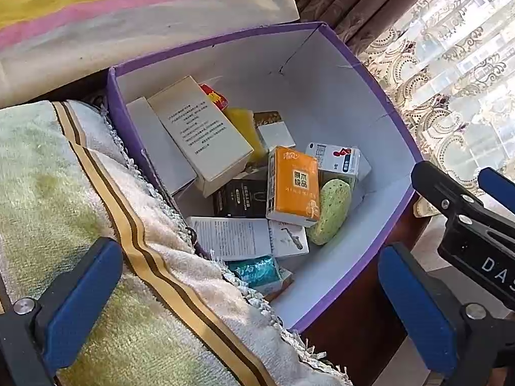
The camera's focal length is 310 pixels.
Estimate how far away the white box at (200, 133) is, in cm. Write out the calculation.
True size ≈ 4.9 cm
Edge pixels: (178, 147), (226, 118)
Apparent size = √((226 − 178)² + (147 − 118)²) = 56 px
Distance = focal length × true size / apparent size = 310 × 4.9 / 56 = 27.1 cm
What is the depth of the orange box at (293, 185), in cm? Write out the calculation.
True size ≈ 7.7 cm
Edge pixels: (292, 223), (295, 149)
Apparent size = √((295 − 292)² + (223 − 149)²) = 74 px
Distance = focal length × true size / apparent size = 310 × 7.7 / 74 = 32.3 cm
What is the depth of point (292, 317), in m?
0.22
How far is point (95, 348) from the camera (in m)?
0.07
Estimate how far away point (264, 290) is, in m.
0.27
